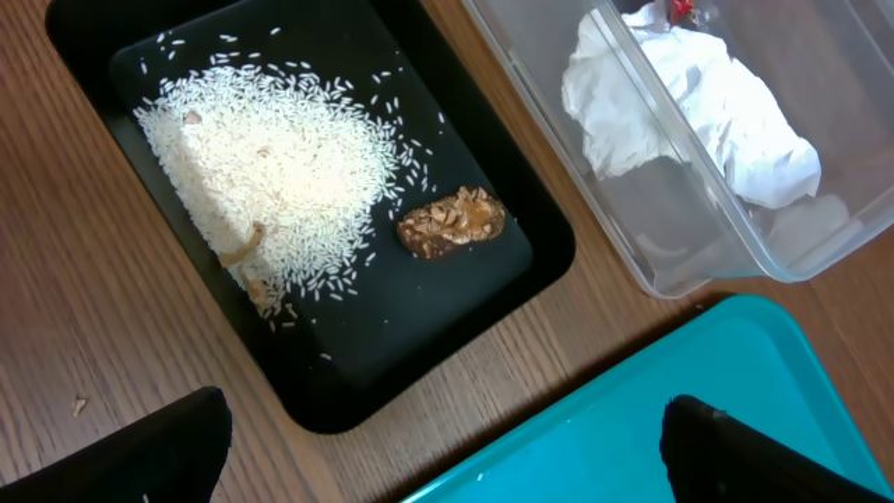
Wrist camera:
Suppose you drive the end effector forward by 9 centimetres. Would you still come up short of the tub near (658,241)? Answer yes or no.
Yes.
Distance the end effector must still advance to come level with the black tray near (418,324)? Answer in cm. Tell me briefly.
Still 15.9 centimetres.
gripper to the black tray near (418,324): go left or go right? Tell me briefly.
Pretty sure it's left.
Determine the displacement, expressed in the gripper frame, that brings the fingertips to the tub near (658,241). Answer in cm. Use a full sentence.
It's 13.7 centimetres to the right, 5.1 centimetres down and 19.9 centimetres forward in the gripper's frame.
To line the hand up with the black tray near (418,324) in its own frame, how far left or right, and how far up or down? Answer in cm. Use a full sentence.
The gripper should go 1.8 centimetres to the left and 8.9 centimetres down.
